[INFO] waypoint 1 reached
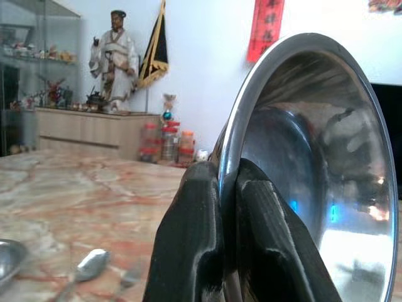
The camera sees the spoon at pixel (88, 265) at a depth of 35.6 cm.
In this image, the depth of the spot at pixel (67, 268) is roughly 36.6 cm.
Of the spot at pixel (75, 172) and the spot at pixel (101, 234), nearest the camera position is the spot at pixel (101, 234).
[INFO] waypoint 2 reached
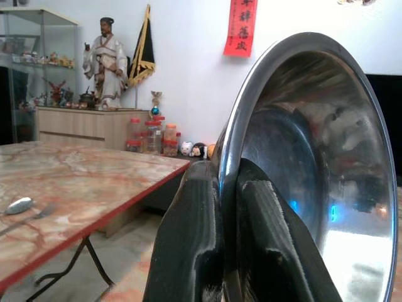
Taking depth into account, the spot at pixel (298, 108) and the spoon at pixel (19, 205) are 58.3 cm apart.
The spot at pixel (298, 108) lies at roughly 16.2 cm from the camera.
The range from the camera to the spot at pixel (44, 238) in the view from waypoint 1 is 43.3 cm.
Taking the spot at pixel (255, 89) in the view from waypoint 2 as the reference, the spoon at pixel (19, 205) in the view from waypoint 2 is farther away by 43.6 cm.
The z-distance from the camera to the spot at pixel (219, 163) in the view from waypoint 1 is 8.1 cm.
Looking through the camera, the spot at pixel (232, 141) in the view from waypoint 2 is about 8.1 cm away.
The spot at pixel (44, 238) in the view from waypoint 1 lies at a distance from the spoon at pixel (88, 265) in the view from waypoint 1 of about 13.5 cm.
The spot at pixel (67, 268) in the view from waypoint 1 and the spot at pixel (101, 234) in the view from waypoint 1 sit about 10.2 cm from each other.
